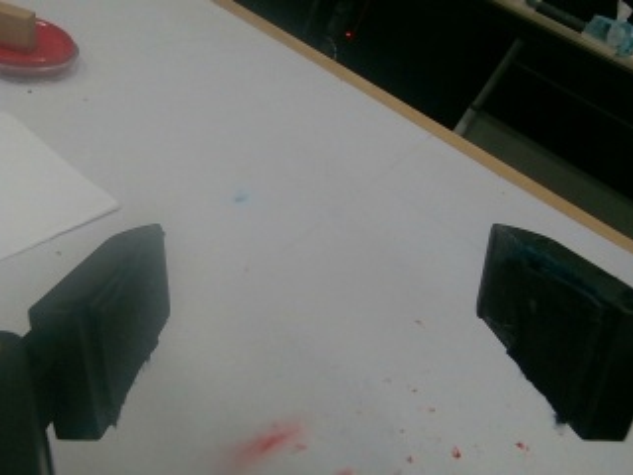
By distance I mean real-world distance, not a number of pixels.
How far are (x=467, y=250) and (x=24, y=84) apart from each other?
1.078 feet

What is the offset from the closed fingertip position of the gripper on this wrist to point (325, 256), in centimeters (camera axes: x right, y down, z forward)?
(0.3, 0.5, 14.7)

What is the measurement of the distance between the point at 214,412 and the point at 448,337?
0.141 m

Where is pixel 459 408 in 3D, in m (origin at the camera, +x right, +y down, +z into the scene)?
(0.070, 0.084, 0.214)

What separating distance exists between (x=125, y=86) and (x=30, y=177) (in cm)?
12.8

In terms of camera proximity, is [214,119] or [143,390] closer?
[143,390]

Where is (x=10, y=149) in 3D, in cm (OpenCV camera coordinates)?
(-16.9, -4.9, 22.6)

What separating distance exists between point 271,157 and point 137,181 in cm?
10.4

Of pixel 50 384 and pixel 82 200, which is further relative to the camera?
pixel 82 200

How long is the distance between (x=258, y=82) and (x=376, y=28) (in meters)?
1.729

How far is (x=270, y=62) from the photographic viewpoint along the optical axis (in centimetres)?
45.0

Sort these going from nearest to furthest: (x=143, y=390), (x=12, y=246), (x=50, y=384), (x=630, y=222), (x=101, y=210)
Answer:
(x=50, y=384)
(x=143, y=390)
(x=12, y=246)
(x=101, y=210)
(x=630, y=222)

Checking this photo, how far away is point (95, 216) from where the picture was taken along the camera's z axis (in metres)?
0.215

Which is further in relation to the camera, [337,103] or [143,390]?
[337,103]

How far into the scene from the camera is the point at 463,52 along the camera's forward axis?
1655 millimetres

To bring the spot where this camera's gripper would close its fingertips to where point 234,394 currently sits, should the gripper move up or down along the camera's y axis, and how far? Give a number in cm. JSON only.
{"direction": "down", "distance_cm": 5.8}

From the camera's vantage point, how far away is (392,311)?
246mm

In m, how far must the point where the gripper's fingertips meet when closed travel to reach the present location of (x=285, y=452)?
0.095

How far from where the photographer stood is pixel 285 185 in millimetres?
298

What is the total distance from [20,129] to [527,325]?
27.6 cm

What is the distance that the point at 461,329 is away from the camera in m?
0.257

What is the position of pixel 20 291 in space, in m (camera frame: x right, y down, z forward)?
(-0.123, 0.023, 0.171)

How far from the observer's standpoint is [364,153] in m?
0.376

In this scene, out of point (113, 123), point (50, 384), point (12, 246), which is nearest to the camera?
point (50, 384)

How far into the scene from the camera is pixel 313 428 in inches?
7.00

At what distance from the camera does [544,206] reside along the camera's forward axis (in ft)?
1.426

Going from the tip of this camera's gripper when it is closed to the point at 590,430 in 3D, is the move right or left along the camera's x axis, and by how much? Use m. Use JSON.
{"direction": "right", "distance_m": 0.043}
